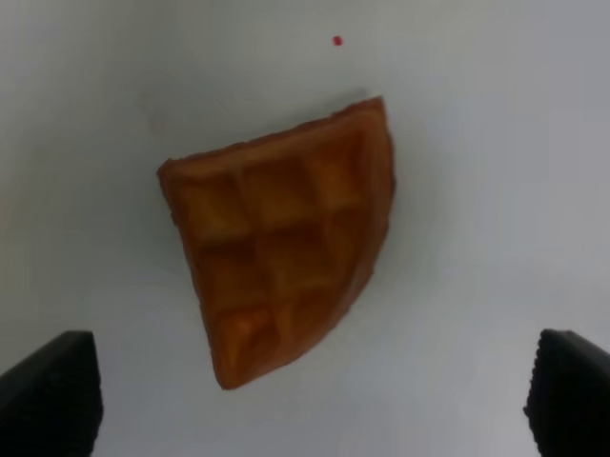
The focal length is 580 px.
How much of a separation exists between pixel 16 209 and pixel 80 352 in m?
0.124

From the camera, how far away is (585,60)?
0.198 m

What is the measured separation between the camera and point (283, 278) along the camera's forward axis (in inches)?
6.91

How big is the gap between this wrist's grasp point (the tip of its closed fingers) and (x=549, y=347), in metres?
0.046

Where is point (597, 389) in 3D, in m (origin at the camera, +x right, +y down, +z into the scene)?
(0.049, 0.027, 0.099)

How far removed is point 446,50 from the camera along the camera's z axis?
20.0 cm

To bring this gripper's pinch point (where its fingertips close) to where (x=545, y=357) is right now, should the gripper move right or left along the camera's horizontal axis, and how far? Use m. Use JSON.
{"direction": "right", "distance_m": 0.045}

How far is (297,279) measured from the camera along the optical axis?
175 millimetres

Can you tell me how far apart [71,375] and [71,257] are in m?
0.113

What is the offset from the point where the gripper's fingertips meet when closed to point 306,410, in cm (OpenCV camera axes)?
(-0.3, 3.3, 8.2)

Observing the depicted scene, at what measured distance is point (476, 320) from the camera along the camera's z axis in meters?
0.199

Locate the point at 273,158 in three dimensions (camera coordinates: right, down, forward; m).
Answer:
(-0.010, -0.022, 0.177)

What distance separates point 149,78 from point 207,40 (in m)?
0.025

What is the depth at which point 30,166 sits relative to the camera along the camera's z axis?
0.209m

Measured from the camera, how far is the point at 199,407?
0.670ft

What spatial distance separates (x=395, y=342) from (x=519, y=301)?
0.044 meters

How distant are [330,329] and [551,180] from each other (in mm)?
90

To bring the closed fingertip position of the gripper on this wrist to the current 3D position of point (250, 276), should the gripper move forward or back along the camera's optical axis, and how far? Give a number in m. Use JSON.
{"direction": "forward", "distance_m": 0.057}

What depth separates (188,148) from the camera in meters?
0.206

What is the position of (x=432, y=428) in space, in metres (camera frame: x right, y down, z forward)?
(0.043, 0.068, 0.199)

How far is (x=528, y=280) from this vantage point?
7.79 inches

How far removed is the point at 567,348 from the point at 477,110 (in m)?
0.111
